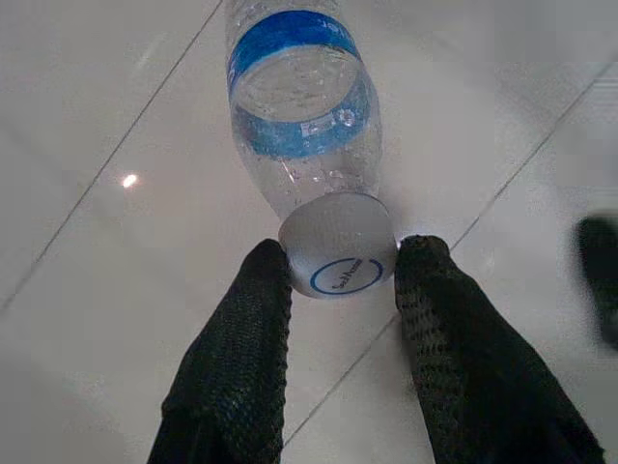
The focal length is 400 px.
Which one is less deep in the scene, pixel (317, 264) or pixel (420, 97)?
Pixel (317, 264)

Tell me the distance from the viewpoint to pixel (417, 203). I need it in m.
Around 0.582 m

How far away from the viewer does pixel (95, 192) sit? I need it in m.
Around 0.694 m

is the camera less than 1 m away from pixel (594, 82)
Yes

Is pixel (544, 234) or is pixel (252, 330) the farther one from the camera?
Pixel (544, 234)

